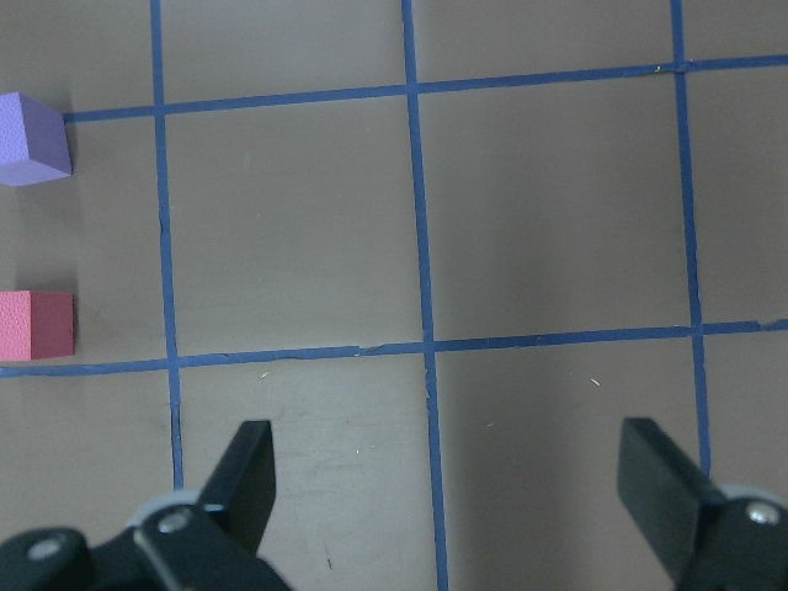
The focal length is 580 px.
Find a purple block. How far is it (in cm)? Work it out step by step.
Location: (33, 147)
Opposite edges: (35, 101), (35, 182)
Apparent span = 182 - 101 = 81 px
Actual span ≈ 7.4 cm
Depth = focal length · actual span / apparent span = 580 · 7.4 / 81 = 53.0 cm
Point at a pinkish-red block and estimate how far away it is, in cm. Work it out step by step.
Location: (37, 319)
Opposite edges: (36, 292), (36, 358)
Apparent span = 358 - 292 = 66 px
Actual span ≈ 5.7 cm
Depth = focal length · actual span / apparent span = 580 · 5.7 / 66 = 50.1 cm
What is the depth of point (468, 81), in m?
0.530
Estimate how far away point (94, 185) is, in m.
0.546
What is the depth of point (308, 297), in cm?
53.5
